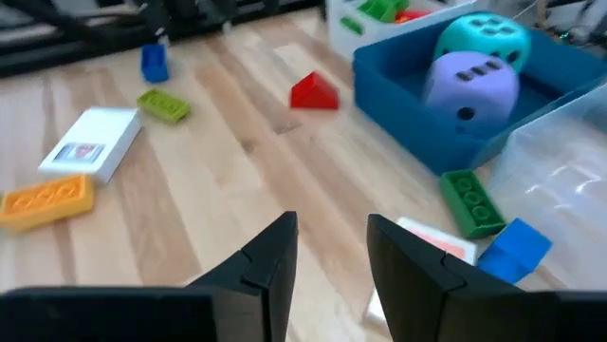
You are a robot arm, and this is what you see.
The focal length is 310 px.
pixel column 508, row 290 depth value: 0.057 m
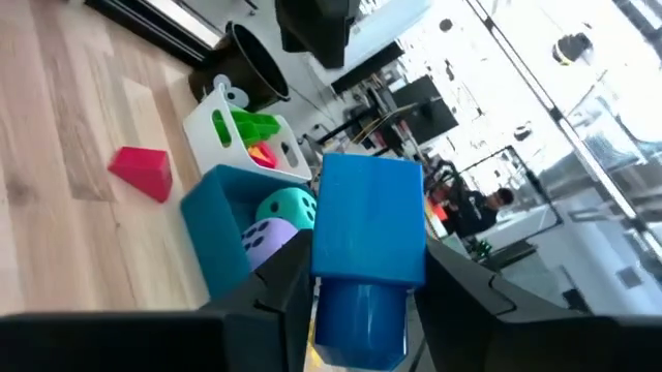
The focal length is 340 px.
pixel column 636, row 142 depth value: 3.252 m
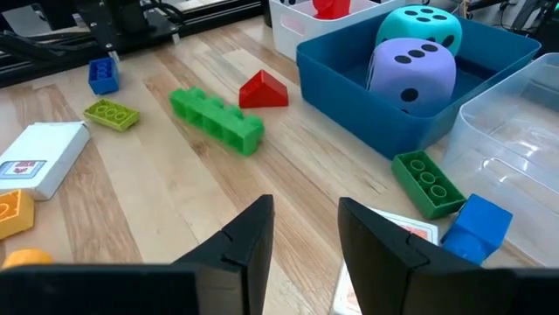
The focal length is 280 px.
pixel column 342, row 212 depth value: 0.099 m
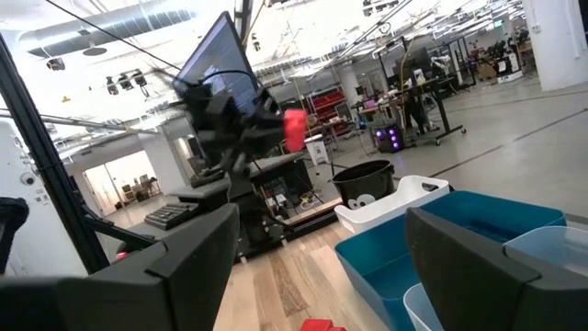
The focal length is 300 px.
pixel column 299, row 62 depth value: 5.044 m
